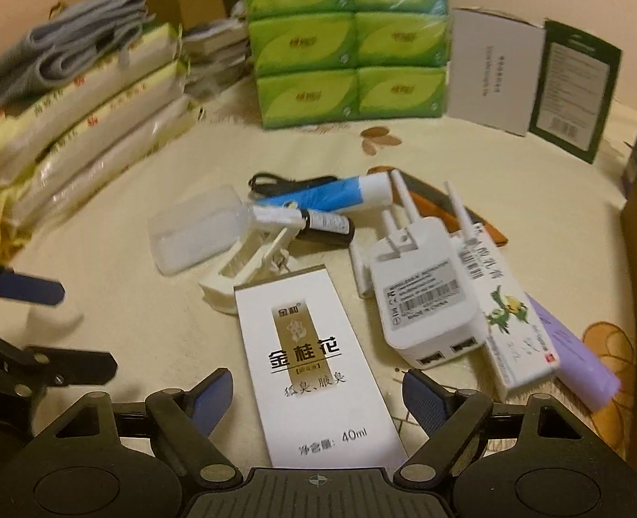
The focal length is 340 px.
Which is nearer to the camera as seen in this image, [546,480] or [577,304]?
[546,480]

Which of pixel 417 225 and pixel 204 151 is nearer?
pixel 417 225

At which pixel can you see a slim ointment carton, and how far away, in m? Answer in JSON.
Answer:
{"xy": [506, 314], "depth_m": 0.182}

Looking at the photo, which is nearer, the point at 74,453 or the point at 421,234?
the point at 74,453

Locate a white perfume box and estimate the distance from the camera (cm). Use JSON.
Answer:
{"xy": [313, 365], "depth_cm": 16.2}

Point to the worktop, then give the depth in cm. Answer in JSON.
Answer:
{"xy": [144, 323], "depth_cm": 23.0}

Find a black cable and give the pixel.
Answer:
(286, 184)

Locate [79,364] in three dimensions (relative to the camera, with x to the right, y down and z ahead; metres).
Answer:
(-0.115, 0.047, 0.128)

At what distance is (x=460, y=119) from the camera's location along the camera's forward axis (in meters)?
0.467

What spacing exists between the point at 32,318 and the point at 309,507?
1.089 ft

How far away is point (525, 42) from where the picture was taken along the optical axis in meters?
0.335

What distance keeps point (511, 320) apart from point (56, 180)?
1.610 feet

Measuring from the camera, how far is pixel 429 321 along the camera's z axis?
0.173 meters

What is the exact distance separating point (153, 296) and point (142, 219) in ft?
0.393

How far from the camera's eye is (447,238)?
197 millimetres

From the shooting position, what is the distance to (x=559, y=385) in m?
0.174

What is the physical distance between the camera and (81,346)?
215 mm

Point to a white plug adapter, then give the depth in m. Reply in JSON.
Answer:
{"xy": [423, 296], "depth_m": 0.185}

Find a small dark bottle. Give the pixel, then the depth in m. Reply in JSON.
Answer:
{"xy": [328, 225], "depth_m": 0.256}

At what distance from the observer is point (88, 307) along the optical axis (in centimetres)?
24.4

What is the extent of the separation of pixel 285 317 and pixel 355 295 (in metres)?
0.071

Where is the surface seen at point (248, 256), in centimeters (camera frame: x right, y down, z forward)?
(-5.1, -0.2, 24.5)

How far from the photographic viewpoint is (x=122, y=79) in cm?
37.2
